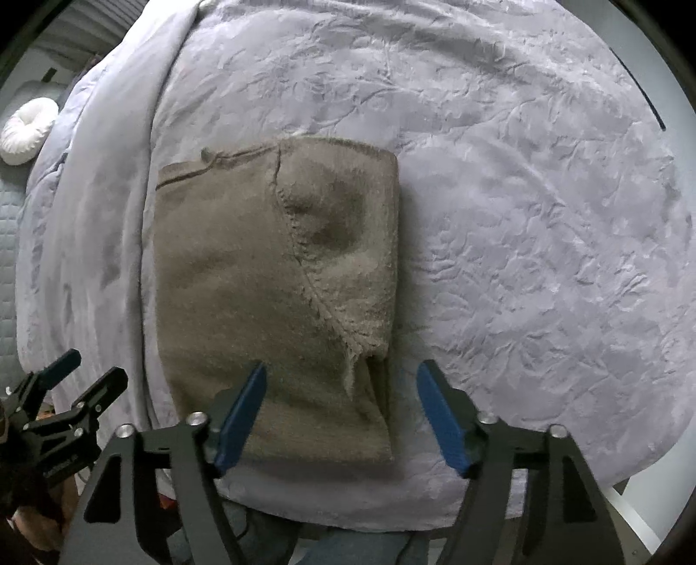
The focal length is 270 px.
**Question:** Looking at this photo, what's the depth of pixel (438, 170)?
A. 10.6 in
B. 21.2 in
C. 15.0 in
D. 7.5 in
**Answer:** D.

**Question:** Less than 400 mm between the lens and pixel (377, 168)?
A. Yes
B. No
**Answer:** A.

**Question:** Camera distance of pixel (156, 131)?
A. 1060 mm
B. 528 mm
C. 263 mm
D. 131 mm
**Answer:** C.

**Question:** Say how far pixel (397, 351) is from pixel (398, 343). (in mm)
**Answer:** 6 mm

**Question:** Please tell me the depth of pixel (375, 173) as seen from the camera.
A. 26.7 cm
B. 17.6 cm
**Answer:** B.

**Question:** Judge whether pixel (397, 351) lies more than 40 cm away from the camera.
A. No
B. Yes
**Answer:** A.

